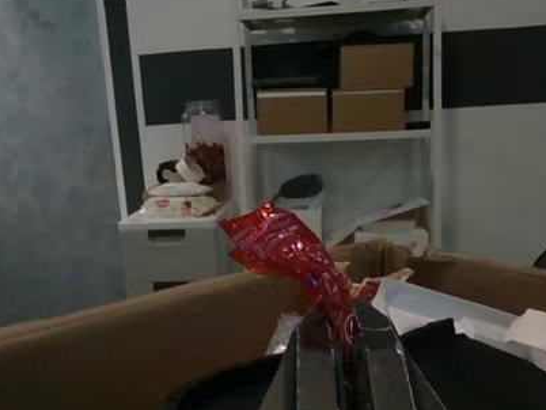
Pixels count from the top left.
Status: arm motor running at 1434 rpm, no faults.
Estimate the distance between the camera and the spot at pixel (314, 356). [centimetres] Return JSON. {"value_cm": 8.5}
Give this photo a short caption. Gripper holding a crumpled wrapper
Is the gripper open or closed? Closed on an item
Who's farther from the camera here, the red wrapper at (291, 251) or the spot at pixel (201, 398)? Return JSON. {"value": "spot at pixel (201, 398)"}
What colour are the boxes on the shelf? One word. Brown
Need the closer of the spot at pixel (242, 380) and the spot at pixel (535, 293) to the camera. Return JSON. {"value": "spot at pixel (242, 380)"}
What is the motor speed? The arm motor is running at 1434 rpm.
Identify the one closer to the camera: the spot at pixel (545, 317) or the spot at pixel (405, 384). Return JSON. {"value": "spot at pixel (405, 384)"}
